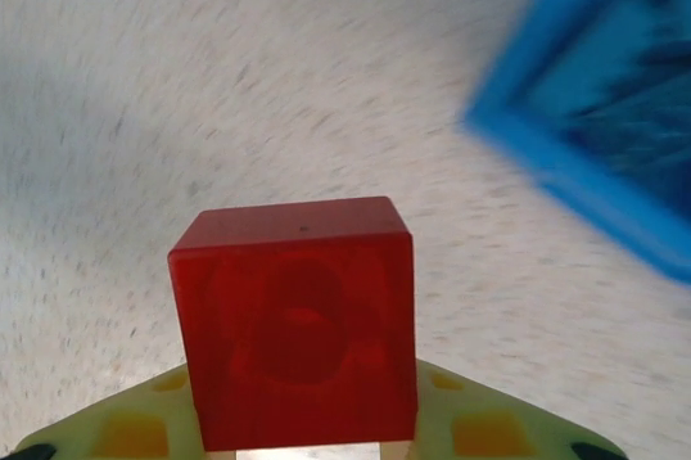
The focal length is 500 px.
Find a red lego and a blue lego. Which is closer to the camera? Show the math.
Red lego: at (296, 293), depth ≈ 6.4 cm
Blue lego: at (596, 98), depth ≈ 21.7 cm
Comparison: 6.4 < 21.7
Answer: red lego
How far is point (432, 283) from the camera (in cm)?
25.9
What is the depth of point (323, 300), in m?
0.06
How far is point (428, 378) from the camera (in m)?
0.08
